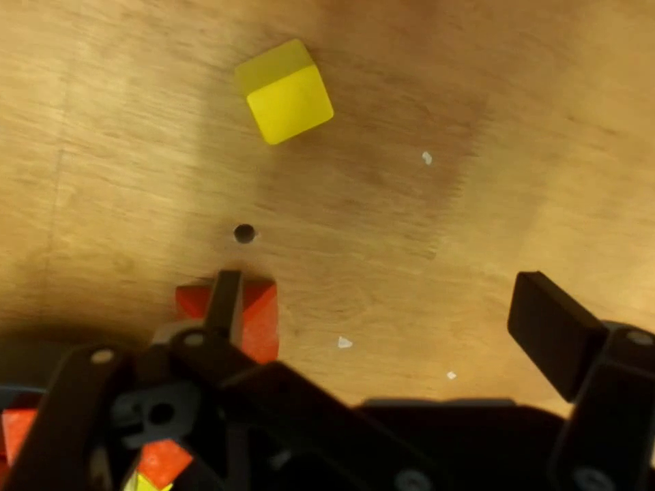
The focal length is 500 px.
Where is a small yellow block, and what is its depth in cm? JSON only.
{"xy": [279, 80], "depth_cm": 17.7}
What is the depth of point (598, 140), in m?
0.220
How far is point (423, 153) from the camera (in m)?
0.215
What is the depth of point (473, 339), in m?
0.255
